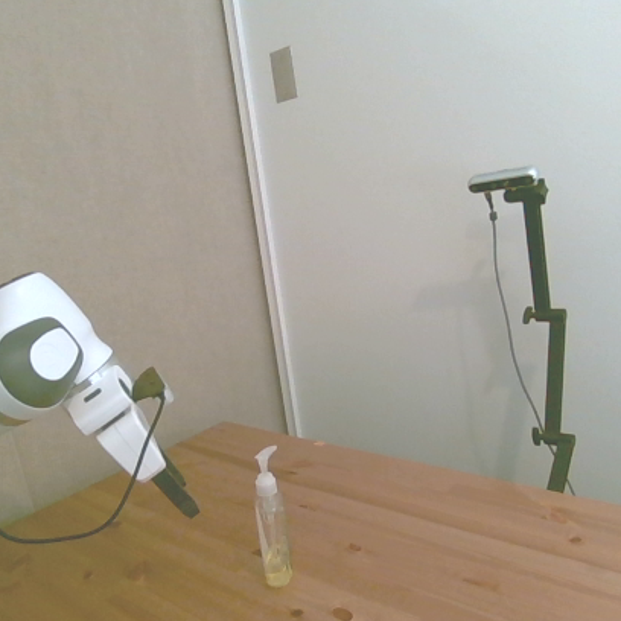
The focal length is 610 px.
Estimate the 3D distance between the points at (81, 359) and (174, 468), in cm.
24.3
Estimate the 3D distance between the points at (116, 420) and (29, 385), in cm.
11.0
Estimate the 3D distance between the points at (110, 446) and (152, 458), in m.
0.048
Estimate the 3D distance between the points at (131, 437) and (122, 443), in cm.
1.2
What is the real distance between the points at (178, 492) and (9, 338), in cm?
27.6
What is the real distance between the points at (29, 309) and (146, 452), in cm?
19.8
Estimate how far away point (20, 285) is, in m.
0.652
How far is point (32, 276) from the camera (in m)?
0.669
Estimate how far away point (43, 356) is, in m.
0.610
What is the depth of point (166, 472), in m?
0.733
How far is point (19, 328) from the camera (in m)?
0.613
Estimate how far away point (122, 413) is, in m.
0.680
